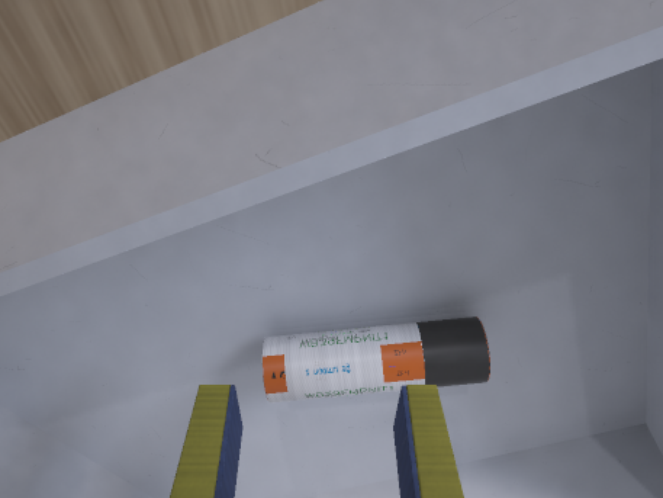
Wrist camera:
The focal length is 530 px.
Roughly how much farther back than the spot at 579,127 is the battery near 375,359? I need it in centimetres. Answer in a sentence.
That's about 3.4 centimeters.
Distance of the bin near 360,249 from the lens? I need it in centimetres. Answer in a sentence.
It's roughly 15.3 centimeters from the lens.
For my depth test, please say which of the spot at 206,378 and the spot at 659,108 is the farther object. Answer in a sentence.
The spot at 206,378 lies farther out.
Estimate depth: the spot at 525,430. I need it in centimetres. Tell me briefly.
Roughly 23.3 centimeters from the viewpoint.
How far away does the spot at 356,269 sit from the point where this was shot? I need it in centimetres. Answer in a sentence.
I'd say 15.8 centimeters.
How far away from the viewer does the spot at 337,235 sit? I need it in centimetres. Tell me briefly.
About 14.9 centimeters from the camera.
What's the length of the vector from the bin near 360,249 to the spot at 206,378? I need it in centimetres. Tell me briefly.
Just about 8.3 centimeters.
